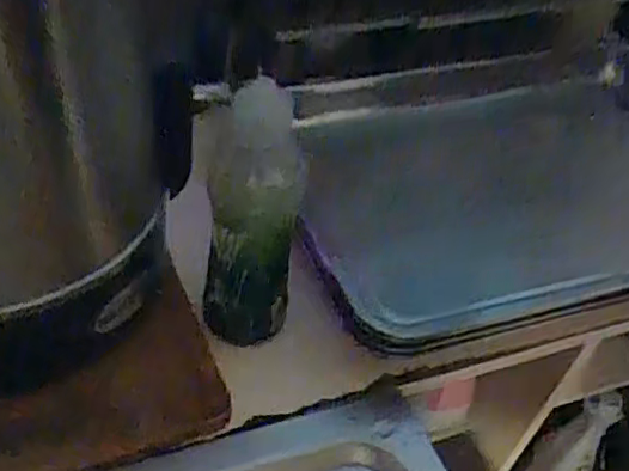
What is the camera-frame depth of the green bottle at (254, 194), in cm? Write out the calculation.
Edge pixels: (269, 77), (232, 345)
Actual size across the view ~ 20.5 cm
Size in pixels = sqrt((269 - 232)**2 + (345 - 77)**2) = 271 px
Focal length ~ 750 px
Distance from the camera = focal length * actual size / size in pixels = 750 * 20.5 / 271 = 56.7 cm
